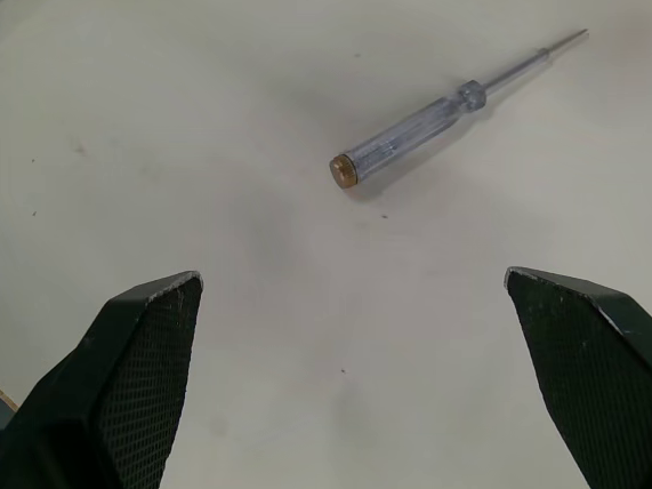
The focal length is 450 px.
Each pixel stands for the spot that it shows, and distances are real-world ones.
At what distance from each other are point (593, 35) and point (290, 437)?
0.682ft

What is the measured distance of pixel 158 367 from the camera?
73mm

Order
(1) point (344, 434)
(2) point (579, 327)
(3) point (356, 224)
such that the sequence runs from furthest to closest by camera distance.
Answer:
(3) point (356, 224), (1) point (344, 434), (2) point (579, 327)

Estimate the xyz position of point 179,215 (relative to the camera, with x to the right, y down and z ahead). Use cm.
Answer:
(-5.7, -1.1, 17.4)

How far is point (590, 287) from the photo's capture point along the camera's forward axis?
3.15 inches

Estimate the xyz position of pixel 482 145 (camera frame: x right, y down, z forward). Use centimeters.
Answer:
(6.2, -3.9, 18.0)

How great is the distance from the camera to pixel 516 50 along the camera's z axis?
0.643 ft

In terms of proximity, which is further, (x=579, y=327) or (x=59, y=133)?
(x=59, y=133)

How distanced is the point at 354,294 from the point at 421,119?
0.074 metres

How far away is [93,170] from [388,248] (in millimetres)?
126

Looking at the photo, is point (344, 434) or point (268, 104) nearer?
point (344, 434)

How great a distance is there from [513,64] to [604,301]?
0.498ft

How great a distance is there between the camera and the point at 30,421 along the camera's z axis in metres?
0.054

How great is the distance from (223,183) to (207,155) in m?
0.015

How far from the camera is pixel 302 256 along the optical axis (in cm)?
16.5

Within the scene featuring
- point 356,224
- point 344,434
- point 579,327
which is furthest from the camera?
point 356,224

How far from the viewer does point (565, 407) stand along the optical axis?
0.260 ft

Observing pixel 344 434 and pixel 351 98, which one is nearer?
pixel 344 434

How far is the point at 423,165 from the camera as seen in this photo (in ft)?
0.582

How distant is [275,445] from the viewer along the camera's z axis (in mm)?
139

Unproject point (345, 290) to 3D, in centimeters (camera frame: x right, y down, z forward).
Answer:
(0.7, 1.6, 15.9)

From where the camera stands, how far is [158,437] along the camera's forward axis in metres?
0.072

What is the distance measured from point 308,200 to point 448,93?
7.6cm
